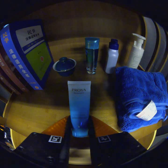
### Is the white pump bottle located at (136, 52) less than 7 cm out from the lens?
No

### Am I right that the point at (131, 85) is closer to the camera than the wooden countertop located at (36, 112), or not?
Yes

### From the camera's point of view, is the lidded blue bowl located at (64, 66) more than 10 cm away?
Yes

### The point at (77, 57) and the folded blue towel located at (140, 98): which one is nearer to the camera?
folded blue towel located at (140, 98)

